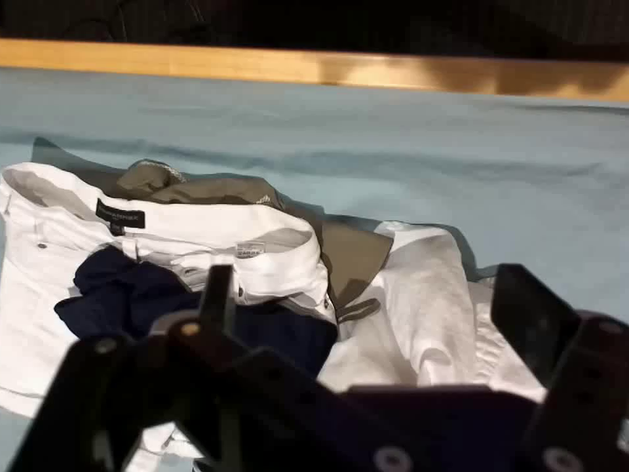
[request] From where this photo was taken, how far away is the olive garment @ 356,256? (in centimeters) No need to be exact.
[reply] Around 47 centimeters.
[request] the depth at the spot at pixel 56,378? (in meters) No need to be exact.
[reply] It's 0.10 meters away.
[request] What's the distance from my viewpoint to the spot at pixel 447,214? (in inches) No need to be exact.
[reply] It's roughly 18 inches from the lens.
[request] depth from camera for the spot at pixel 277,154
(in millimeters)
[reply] Close to 467 millimeters.
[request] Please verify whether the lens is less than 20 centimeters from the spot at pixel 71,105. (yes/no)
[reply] no
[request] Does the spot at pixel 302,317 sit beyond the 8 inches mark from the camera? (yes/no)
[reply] yes
